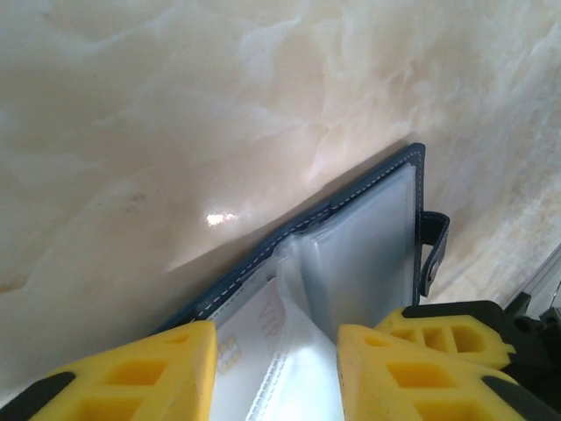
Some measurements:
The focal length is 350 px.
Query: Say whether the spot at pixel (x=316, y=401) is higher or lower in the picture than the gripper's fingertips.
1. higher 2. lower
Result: 2
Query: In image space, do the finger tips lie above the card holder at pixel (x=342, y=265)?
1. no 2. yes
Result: 1
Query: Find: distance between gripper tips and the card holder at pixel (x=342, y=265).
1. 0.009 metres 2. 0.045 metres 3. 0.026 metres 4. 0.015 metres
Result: 2
